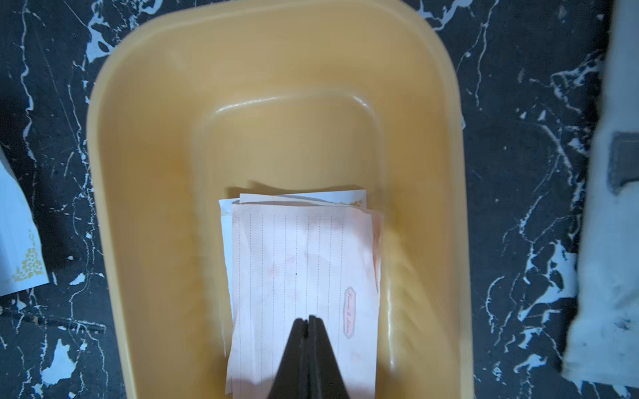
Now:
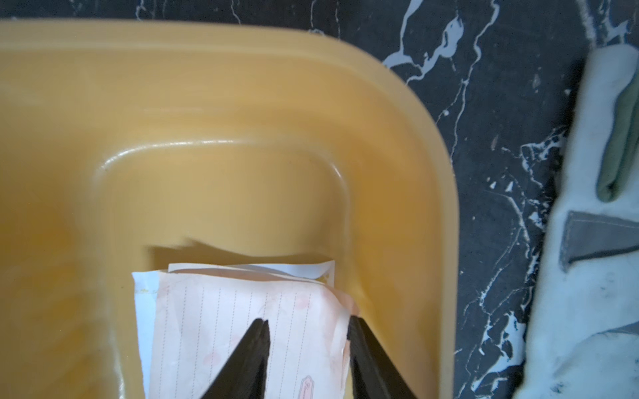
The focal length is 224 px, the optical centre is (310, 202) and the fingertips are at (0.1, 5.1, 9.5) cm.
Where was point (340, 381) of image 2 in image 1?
[375, 284]
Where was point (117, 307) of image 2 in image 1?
[210, 228]
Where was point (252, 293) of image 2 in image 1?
[297, 217]
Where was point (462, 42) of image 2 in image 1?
out of view
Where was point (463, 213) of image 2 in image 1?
[493, 145]
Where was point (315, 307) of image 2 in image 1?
[348, 227]
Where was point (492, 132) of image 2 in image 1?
[518, 66]
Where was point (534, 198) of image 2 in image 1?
[573, 124]
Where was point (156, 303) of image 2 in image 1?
[232, 226]
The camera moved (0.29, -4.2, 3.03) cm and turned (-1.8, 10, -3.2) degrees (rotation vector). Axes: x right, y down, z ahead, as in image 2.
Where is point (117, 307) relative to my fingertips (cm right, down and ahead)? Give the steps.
Same point in image 1: (210, 228)
Lens distortion: small
With the camera's turn undone = (210, 228) rotated by (1.8, -10, 3.2) degrees = (158, 216)
Shift in y = 216 - 307 = -91 px
Pixels from centre = 216 - 202 = 14 px
Depth = (focal length * move down - pixels from centre * move ahead) / shift = (224 * (-4.2) - 14 * 3.03) / (-91) = (-940.8 - 42.42) / (-91) = -983.22 / (-91) = 10.8 cm
Right of the camera ≈ -9.3 cm
Down from the camera ≈ 4.7 cm
From the fingertips = (right, down, depth) - fingertips = (-9.3, 4.7, 10.8) - (0.1, 5.1, 9.5) = (-9.4, -0.4, 1.3) cm
Between the fingers? no
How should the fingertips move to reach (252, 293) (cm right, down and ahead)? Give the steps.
Same point in image 1: (297, 217)
Lens distortion: small
With the camera's turn undone = (297, 217) rotated by (1.8, -10, 3.2) degrees = (256, 208)
Shift in y = 208 - 293 = -85 px
Pixels from centre = 208 - 202 = 6 px
Depth = (focal length * move down - pixels from centre * move ahead) / shift = (224 * (-4.2) - 6 * 3.03) / (-85) = (-940.8 - 18.18) / (-85) = -958.98 / (-85) = 11.3 cm
Right of the camera ≈ -2.9 cm
Down from the camera ≈ 4.3 cm
From the fingertips = (right, down, depth) - fingertips = (-2.9, 4.3, 11.3) - (0.1, 5.1, 9.5) = (-3.0, -0.8, 1.8) cm
Between the fingers? no
